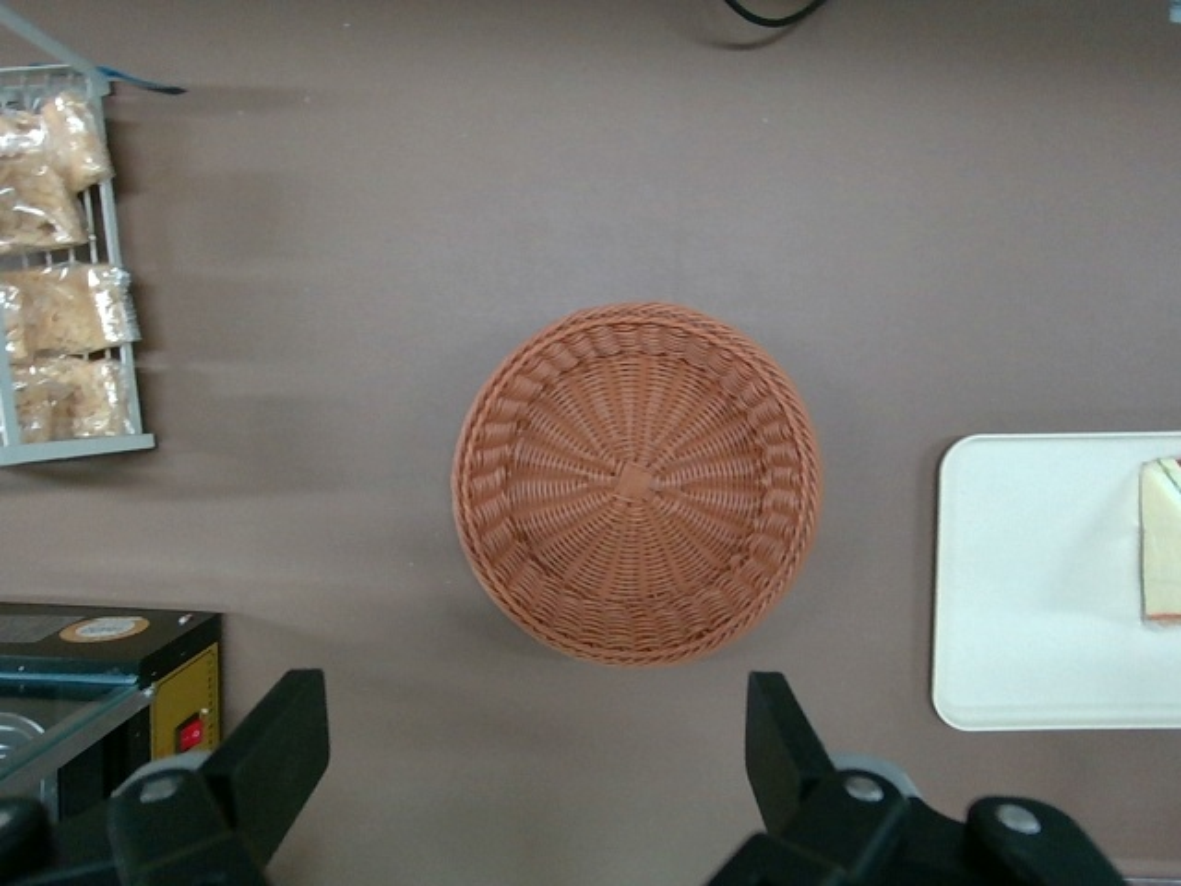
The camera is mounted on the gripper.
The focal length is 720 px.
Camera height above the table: 62 cm
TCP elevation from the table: 46 cm
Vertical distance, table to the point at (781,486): 4 cm
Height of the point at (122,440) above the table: 5 cm
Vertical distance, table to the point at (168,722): 9 cm
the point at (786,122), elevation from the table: 0 cm
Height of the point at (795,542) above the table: 5 cm
